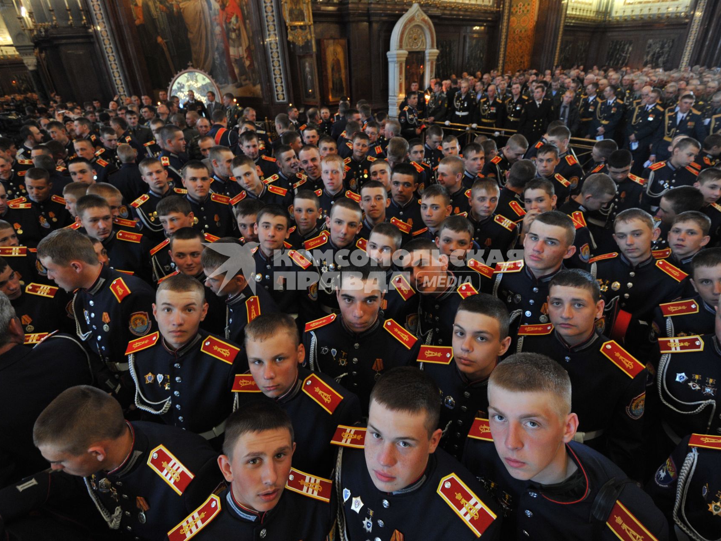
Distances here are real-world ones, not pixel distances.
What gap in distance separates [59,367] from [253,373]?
4.52 feet

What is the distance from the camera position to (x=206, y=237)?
14.4ft

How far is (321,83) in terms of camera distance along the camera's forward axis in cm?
1387

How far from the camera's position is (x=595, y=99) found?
38.4ft

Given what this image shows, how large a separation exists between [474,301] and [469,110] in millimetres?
11964

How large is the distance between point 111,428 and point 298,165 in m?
5.91

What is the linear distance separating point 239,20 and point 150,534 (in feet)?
51.0

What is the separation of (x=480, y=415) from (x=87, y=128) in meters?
10.7

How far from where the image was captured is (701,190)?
15.0 ft

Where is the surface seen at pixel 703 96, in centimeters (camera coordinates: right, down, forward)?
(1090, -551, 1169)

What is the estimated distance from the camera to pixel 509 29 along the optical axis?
19447mm

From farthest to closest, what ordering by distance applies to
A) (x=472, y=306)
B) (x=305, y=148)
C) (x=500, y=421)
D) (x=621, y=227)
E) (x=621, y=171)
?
(x=305, y=148), (x=621, y=171), (x=621, y=227), (x=472, y=306), (x=500, y=421)

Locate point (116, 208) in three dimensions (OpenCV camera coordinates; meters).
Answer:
(-3.29, -0.84, 4.99)

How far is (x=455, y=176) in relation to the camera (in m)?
5.44

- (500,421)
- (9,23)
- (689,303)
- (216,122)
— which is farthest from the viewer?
(9,23)

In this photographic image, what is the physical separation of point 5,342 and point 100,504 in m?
1.20

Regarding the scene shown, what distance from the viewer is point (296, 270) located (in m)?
3.88

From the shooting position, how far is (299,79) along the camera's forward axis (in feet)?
43.4

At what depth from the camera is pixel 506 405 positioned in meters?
1.67

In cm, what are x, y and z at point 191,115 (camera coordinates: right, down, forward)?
(-482, -442, 1051)

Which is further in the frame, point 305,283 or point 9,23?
point 9,23

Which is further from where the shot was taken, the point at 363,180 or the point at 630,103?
the point at 630,103

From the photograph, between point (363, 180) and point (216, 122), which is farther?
point (216, 122)
